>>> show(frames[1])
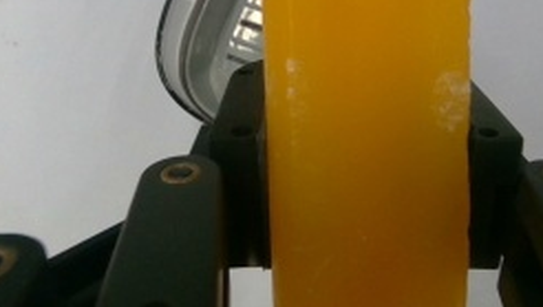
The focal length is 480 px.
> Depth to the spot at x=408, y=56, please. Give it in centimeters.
Looking through the camera, the spot at x=408, y=56 is about 7.2 cm away.
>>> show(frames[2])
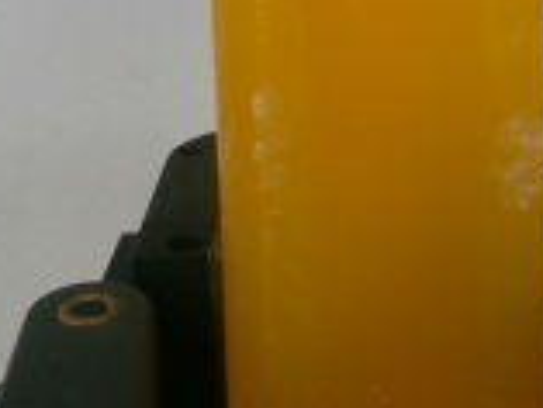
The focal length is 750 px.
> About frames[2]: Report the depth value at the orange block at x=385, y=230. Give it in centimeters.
Judging by eye, the orange block at x=385, y=230 is 7.4 cm from the camera.
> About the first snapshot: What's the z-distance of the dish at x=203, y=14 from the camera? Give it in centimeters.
Along the camera's viewing axis, the dish at x=203, y=14 is 21.0 cm out.
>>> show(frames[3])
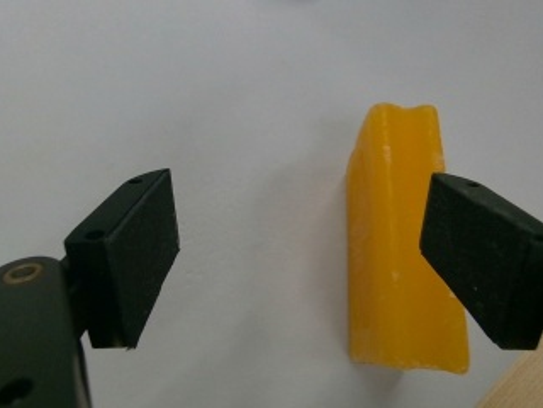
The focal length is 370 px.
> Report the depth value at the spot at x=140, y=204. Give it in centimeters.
The depth of the spot at x=140, y=204 is 8.6 cm.
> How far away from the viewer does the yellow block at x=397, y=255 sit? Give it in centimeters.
Looking through the camera, the yellow block at x=397, y=255 is about 13.6 cm away.
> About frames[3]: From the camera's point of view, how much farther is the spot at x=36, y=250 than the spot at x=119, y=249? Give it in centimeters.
The depth offset of the spot at x=36, y=250 relative to the spot at x=119, y=249 is 12.3 cm.
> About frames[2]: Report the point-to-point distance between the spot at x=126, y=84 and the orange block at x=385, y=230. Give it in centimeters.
The estimated distance from the orange block at x=385, y=230 to the spot at x=126, y=84 is 14.0 cm.
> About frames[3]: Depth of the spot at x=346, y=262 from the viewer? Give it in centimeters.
The camera sees the spot at x=346, y=262 at a depth of 20.1 cm.
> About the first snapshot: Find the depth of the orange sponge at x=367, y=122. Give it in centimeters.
The distance from the camera to the orange sponge at x=367, y=122 is 7.4 cm.
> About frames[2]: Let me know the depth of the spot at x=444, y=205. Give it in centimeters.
Seen from the camera, the spot at x=444, y=205 lies at a depth of 7.4 cm.
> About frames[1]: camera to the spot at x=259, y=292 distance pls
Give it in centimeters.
The picture puts the spot at x=259, y=292 at a depth of 23.5 cm.
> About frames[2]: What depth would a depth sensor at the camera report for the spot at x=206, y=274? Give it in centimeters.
The distance from the camera to the spot at x=206, y=274 comes out to 8.3 cm.
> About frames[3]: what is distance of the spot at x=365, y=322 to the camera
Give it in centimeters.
From the lens, the spot at x=365, y=322 is about 15.2 cm away.
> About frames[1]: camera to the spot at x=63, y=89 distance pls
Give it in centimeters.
The spot at x=63, y=89 sits 25.9 cm from the camera.
